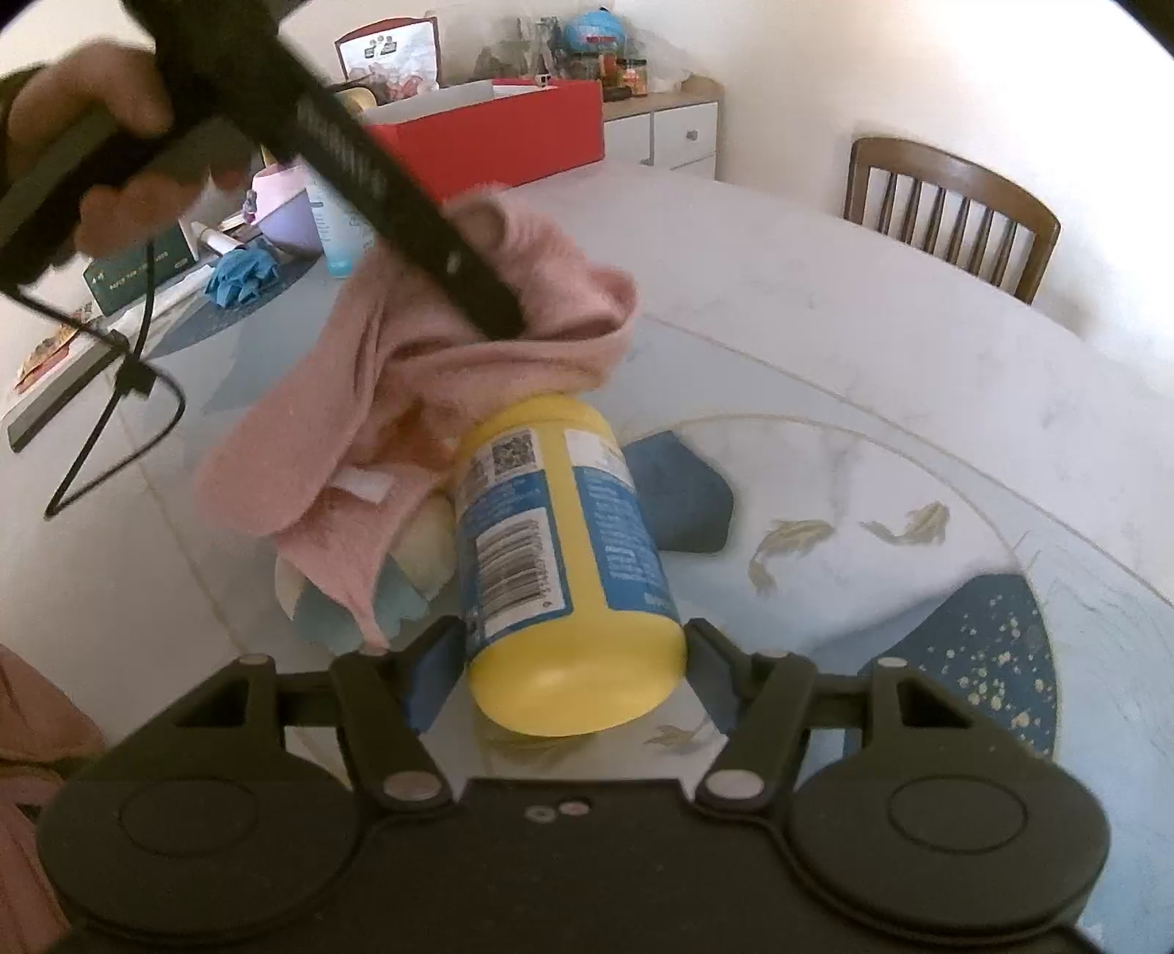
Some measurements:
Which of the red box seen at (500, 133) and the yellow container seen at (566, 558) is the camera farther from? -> the red box
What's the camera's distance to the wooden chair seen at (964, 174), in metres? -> 0.699 m
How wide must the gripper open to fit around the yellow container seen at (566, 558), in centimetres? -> 5.2 cm
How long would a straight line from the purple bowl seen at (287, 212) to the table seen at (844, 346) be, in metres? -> 0.462 m
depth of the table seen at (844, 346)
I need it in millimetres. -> 304 mm
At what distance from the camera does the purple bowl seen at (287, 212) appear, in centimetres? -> 38.7 cm
